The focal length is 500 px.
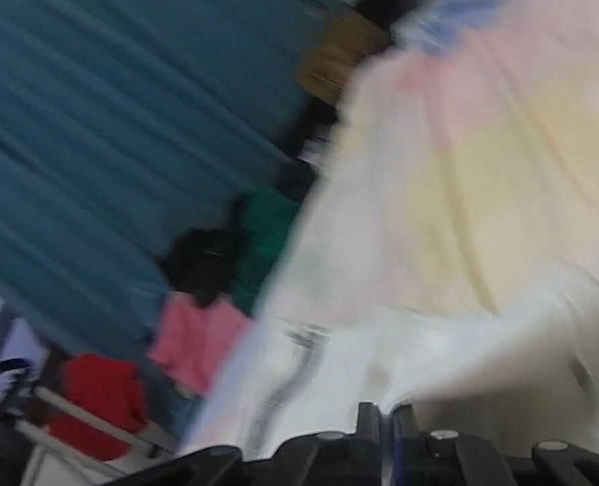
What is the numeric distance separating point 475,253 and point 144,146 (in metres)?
1.62

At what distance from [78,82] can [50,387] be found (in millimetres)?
1088

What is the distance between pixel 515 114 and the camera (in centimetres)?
44.6

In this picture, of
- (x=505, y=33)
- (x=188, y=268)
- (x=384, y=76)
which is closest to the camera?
(x=505, y=33)

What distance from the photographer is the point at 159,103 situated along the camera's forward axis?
1.82m

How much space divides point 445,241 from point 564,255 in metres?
0.13

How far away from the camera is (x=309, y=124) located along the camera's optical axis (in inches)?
79.45

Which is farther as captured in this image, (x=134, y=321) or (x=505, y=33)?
(x=134, y=321)

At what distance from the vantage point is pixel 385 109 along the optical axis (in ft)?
2.35

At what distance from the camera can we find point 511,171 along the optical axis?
40.4 centimetres

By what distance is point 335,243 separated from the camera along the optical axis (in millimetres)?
624

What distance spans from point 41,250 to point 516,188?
1.64 metres

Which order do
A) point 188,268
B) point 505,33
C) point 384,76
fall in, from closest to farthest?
1. point 505,33
2. point 384,76
3. point 188,268

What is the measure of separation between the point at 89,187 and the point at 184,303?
58.0 centimetres

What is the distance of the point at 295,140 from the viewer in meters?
1.99

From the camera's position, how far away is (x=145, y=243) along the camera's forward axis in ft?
5.77

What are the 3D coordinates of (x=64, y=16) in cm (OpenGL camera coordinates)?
(-95.4, 90.9, -167.9)

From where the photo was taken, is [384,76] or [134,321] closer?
[384,76]

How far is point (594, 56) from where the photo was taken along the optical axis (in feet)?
1.27

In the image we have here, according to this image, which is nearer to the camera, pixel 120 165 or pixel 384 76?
pixel 384 76

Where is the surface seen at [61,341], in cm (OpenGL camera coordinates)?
(-83.2, -31.0, -156.6)

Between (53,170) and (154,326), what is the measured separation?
26.84 inches

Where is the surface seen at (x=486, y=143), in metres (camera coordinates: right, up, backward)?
(0.178, 0.101, -0.455)
